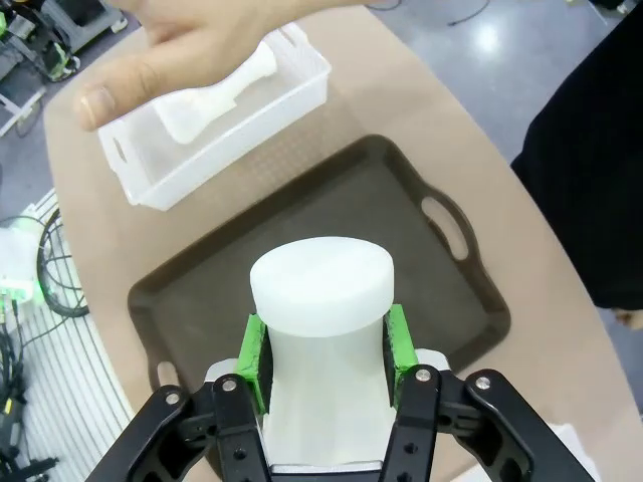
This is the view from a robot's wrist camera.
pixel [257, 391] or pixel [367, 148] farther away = pixel [367, 148]
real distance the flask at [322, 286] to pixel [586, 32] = 235 cm
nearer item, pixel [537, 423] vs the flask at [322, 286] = pixel [537, 423]
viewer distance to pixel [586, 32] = 141 cm
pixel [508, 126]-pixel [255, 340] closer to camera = pixel [255, 340]
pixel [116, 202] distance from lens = 47 cm
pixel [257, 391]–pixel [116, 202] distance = 47 cm
